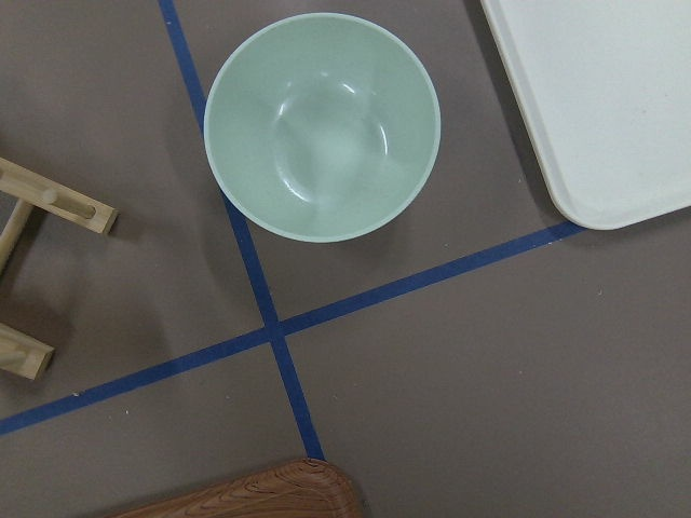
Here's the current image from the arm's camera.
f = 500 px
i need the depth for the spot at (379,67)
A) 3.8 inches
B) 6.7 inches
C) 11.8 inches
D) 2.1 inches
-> C)
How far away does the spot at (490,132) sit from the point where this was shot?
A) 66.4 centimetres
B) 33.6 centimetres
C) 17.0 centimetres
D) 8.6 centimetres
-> B)
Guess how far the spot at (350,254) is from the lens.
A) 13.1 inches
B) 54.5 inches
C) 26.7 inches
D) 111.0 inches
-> A)
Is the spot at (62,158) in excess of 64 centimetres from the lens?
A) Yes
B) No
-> B)
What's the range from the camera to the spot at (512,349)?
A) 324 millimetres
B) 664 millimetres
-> A)
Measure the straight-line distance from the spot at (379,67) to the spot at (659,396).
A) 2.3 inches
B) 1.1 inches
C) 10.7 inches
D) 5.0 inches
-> C)
